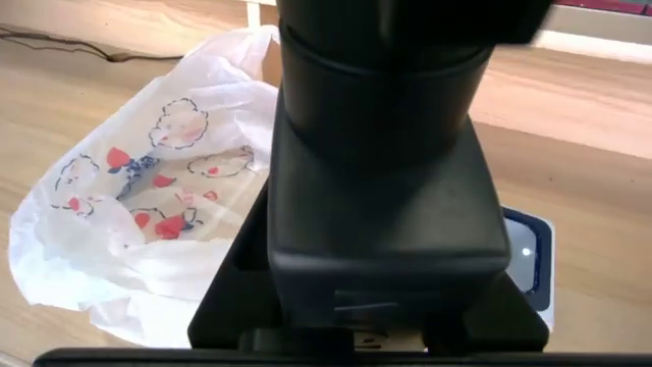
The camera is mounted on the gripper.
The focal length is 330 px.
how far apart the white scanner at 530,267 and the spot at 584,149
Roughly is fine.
Somewhere around 15 in.
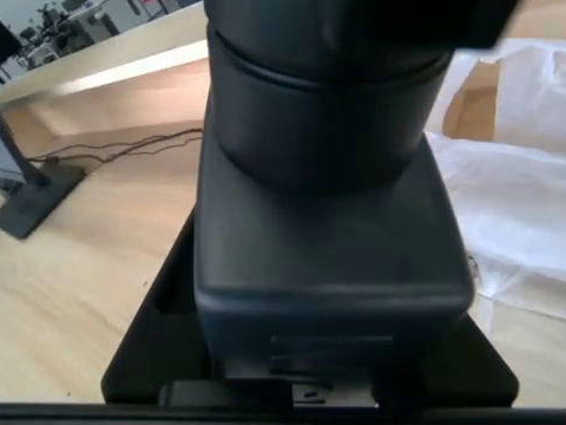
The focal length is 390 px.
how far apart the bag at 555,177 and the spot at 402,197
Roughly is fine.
Somewhere around 11 in.
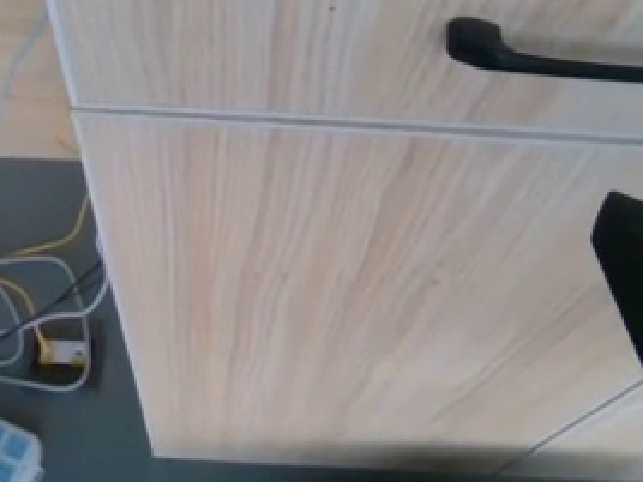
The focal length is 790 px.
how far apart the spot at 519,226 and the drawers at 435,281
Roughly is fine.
Somewhere around 3 in.
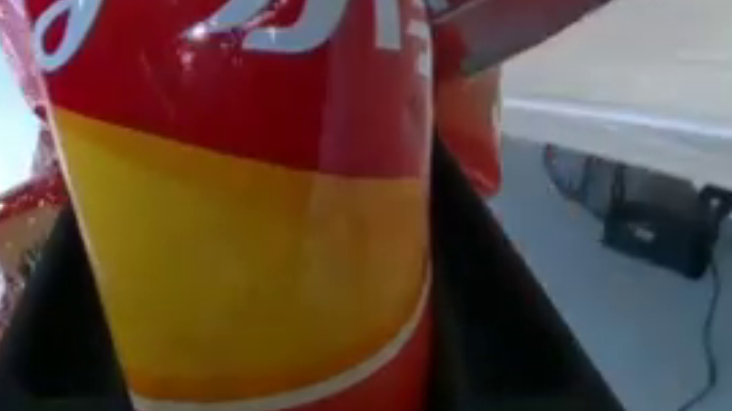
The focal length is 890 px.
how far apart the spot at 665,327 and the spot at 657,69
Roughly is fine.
Somewhere around 48 in.
